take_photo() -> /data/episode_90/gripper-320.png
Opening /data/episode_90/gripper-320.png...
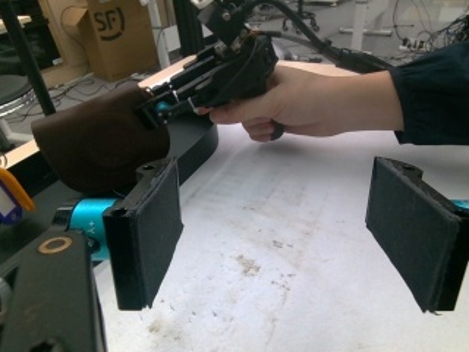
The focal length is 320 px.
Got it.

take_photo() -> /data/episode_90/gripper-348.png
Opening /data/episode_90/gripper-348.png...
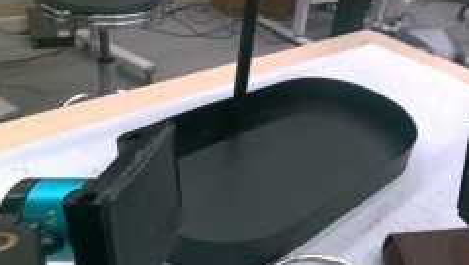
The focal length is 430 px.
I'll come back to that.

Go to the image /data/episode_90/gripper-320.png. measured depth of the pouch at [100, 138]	11.4 inches
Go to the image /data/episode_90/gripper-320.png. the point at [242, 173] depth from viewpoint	13.2 inches
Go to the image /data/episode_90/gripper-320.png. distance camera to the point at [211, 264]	9.6 inches
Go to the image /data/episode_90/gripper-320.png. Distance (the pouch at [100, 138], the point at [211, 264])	6.0 inches
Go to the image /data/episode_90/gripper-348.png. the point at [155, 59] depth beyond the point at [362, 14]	25.0 inches
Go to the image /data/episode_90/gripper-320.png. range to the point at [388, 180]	3.7 inches
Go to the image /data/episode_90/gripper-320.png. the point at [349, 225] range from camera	10.4 inches
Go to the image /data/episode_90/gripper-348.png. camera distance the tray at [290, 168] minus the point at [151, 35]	-77.0 inches
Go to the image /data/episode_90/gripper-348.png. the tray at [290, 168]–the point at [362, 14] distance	48.6 inches
